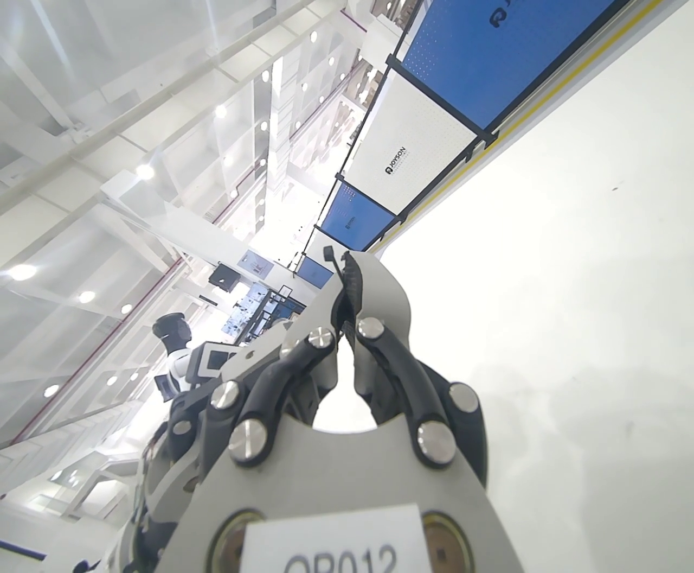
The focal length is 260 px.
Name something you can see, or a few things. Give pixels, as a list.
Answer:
- tie (331, 254)

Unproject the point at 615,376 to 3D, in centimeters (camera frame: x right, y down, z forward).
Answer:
(14.6, 5.7, 13.4)

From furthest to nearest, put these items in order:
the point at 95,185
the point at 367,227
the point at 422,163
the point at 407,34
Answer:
the point at 95,185
the point at 367,227
the point at 422,163
the point at 407,34

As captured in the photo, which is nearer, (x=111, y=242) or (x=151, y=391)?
(x=111, y=242)

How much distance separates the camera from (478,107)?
1924 mm

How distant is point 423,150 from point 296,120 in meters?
5.948

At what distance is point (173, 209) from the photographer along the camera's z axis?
499.7 centimetres

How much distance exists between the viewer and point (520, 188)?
30.2 centimetres

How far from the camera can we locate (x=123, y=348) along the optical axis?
580.3 centimetres

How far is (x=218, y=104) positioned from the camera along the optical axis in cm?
527.5

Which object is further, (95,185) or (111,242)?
(111,242)

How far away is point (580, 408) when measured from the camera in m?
0.140

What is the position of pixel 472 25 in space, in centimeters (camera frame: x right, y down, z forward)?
(79.7, -162.2, 158.7)

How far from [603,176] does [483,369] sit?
19.4 cm

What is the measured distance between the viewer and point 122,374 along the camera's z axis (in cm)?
585.7

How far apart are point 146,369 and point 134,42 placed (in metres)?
6.916

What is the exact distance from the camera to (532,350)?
184 millimetres

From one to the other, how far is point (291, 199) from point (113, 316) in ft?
17.256
